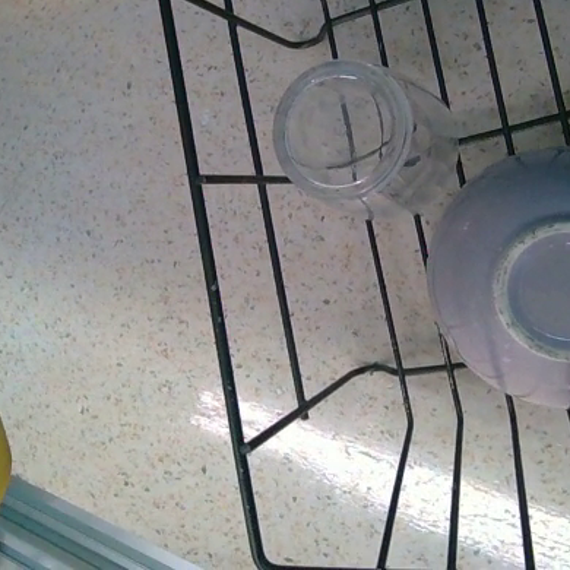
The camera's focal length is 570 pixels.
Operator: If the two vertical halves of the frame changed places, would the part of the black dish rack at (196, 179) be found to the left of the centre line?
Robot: No.
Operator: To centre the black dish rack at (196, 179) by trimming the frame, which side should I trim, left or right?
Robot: Right.
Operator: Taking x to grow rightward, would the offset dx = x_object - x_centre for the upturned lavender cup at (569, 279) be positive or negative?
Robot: Positive.
